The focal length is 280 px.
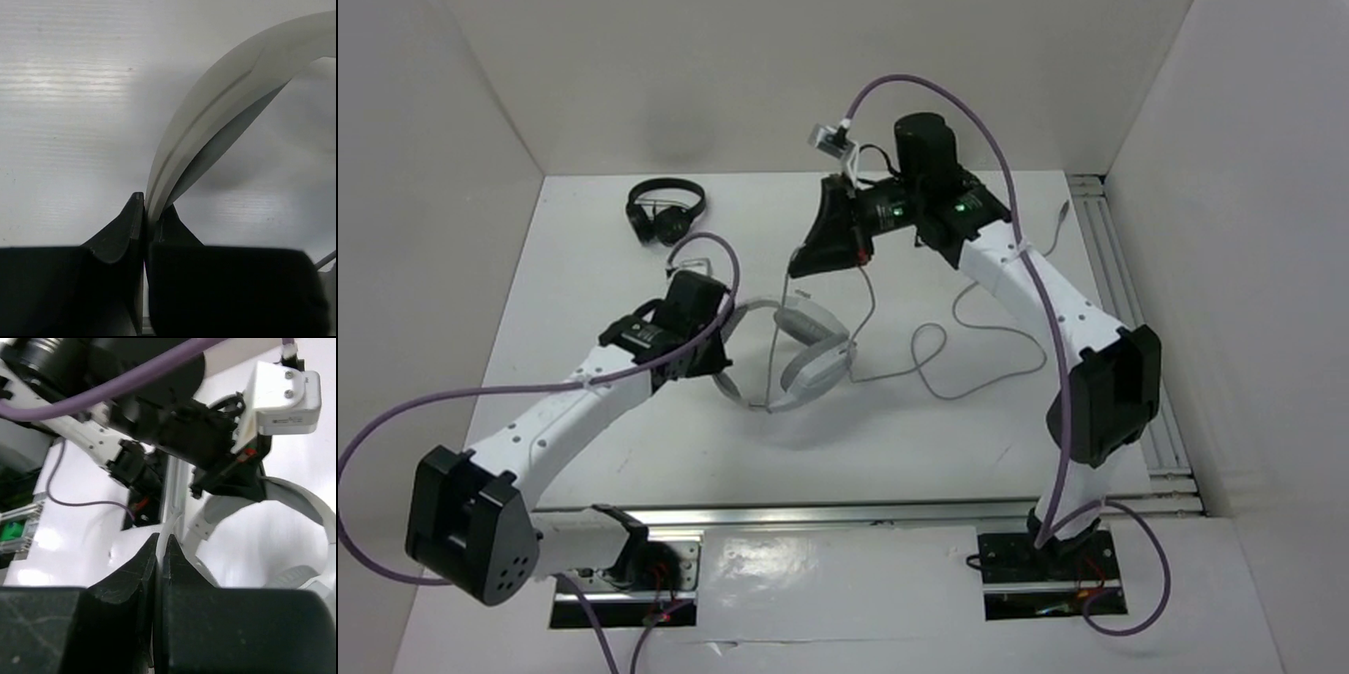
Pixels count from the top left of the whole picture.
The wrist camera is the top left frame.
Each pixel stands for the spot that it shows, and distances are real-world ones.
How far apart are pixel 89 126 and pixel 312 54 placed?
198mm

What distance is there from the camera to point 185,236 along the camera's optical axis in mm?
89

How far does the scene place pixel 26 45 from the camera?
22.4 centimetres

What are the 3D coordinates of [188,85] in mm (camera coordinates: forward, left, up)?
(245, -18, 73)

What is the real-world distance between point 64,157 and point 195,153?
18.6 cm

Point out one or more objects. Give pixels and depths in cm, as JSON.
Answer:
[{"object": "headband", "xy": [221, 113], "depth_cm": 9.2}]

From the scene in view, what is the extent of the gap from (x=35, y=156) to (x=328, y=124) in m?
0.28

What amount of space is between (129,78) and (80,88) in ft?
0.14

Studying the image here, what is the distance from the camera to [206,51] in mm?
239

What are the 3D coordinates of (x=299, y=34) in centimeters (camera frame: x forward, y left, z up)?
(9.0, -4.3, 4.4)

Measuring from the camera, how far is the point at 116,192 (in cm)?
26.4

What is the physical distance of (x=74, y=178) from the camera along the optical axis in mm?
257

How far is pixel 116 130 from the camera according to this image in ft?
0.82

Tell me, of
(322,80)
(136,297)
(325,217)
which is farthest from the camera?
(325,217)

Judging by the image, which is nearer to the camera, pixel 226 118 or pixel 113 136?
pixel 226 118

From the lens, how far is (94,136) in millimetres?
249

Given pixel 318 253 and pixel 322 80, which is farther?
pixel 318 253

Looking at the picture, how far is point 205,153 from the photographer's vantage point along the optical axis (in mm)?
107
